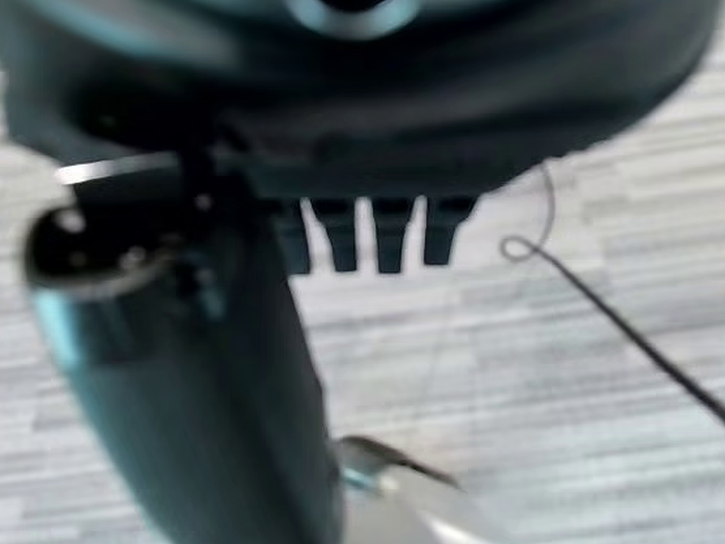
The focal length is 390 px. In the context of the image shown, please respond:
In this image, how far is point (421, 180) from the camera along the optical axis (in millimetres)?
70

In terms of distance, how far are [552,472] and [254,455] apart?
24.90 inches

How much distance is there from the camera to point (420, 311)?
2.199 feet

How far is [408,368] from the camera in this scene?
0.642 m

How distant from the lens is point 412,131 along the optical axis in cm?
5.7

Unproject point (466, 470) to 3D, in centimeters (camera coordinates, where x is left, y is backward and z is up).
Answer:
(-15.6, -58.1, -29.7)

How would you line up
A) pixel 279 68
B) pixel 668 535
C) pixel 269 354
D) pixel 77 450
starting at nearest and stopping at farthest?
pixel 279 68 → pixel 269 354 → pixel 668 535 → pixel 77 450

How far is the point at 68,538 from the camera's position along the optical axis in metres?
0.640

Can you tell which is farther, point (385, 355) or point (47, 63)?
point (385, 355)

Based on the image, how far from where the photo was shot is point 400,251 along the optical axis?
14.0 centimetres

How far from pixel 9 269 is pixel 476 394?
36.39 inches

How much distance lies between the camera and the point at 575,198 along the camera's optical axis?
27.24 inches

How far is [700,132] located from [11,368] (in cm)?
133.3

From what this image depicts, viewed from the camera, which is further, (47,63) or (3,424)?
(3,424)

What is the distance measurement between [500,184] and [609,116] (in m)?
0.020

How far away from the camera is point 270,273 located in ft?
0.245

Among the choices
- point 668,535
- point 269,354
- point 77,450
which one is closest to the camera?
point 269,354

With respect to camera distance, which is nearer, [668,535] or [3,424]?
[668,535]

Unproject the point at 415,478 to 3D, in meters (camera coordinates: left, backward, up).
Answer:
(-0.070, -0.512, -0.270)

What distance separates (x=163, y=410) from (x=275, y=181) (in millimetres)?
42

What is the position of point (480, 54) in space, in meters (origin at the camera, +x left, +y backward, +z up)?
(-0.015, -0.048, 0.027)

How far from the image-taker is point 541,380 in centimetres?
60.7

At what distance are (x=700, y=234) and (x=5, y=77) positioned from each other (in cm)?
85.1
